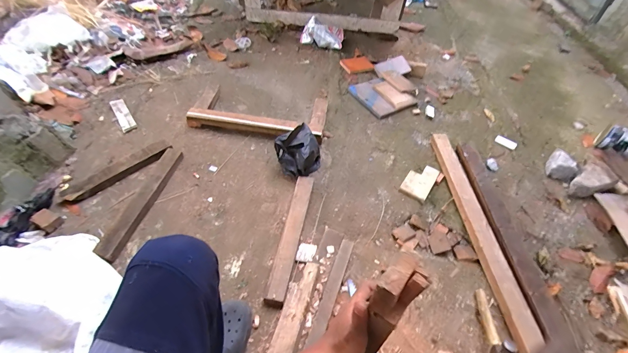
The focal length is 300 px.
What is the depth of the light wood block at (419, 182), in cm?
117.7
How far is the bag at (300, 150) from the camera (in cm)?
115.3
